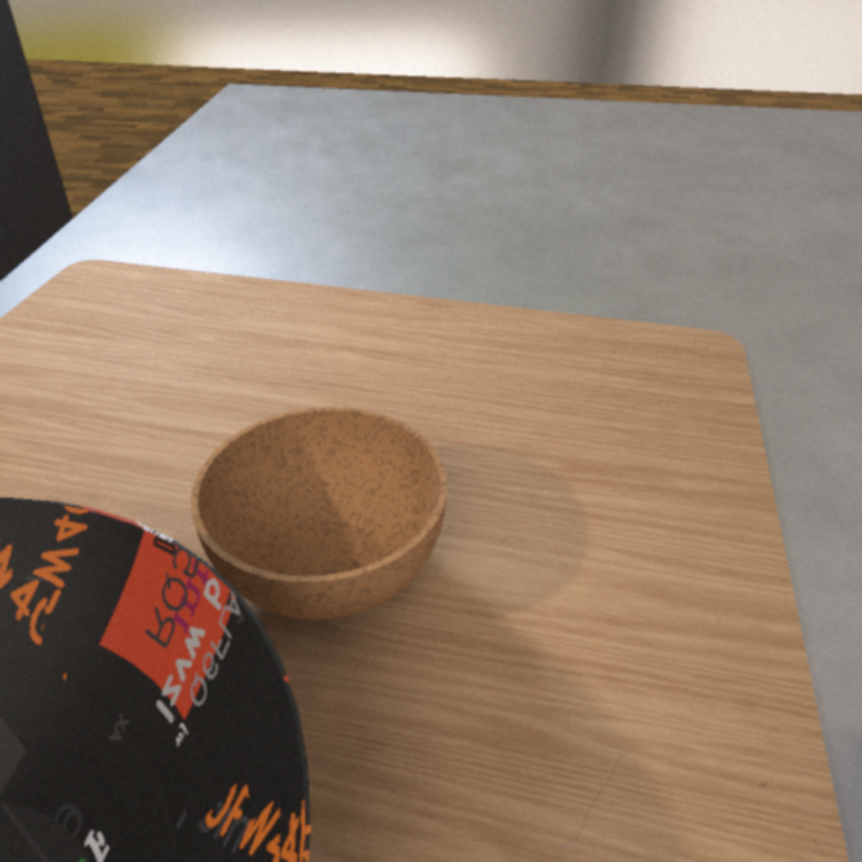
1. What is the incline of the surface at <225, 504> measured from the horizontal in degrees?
70
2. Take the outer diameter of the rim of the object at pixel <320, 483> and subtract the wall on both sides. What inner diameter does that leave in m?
0.09
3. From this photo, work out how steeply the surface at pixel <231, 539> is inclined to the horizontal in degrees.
55
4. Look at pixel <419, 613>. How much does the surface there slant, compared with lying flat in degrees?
0
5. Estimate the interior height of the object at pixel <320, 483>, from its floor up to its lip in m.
0.04
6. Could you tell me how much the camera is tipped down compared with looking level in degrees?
39
